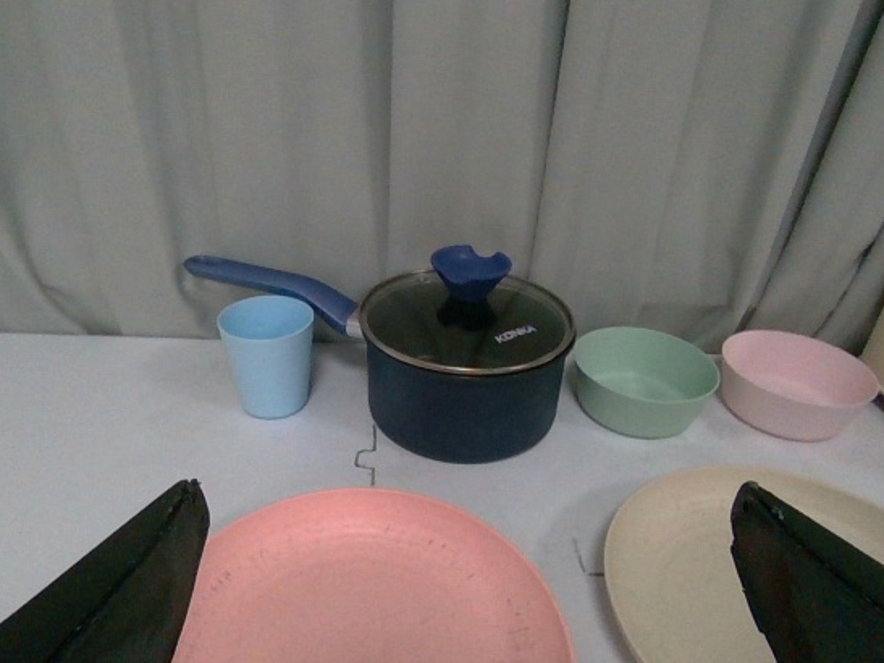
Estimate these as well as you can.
[request] How far is the pink plate @ (359, 608) displaced sideways from the gripper fingers (mm)?
[reply] 31mm left
[request] Based on the hand-eye camera, up or down to aim at the pink plate @ (359, 608)?
[reply] down
[request] Test item: indicate whether the round beige-cream plate @ (647, 550) is located left or right of the gripper.
[reply] right
[request] Homework: in the wrist camera image, how far above or below the gripper axis is the round beige-cream plate @ (647, 550) (mm)?
[reply] 245mm down
[request] Along the approach direction, how far is the round beige-cream plate @ (647, 550) past the fingertips (mm)?
[reply] approx. 213mm
[request] How far does the pink plate @ (359, 608) lie from the point of view of this shot (mm)?
[reply] approx. 387mm
